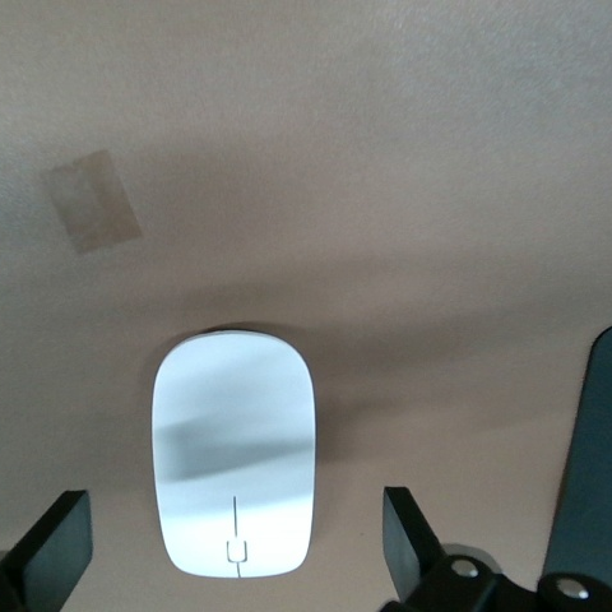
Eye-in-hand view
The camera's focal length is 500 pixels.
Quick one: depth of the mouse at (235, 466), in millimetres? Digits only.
186
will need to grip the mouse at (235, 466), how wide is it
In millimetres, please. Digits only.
61
